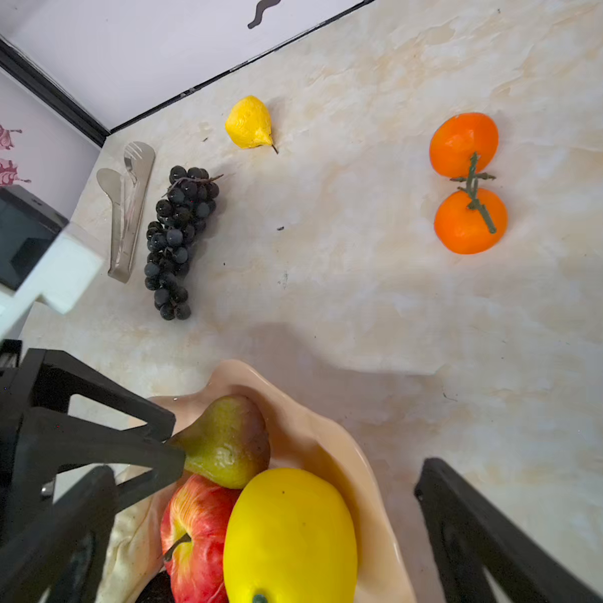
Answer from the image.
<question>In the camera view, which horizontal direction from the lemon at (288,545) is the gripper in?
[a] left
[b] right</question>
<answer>a</answer>
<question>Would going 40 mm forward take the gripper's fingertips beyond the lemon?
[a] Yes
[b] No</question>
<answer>a</answer>
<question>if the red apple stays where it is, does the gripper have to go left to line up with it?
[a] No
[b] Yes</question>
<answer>b</answer>
